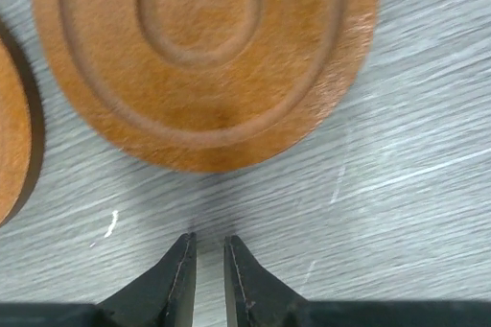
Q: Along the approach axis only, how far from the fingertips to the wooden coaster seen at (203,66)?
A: 3.2 centimetres
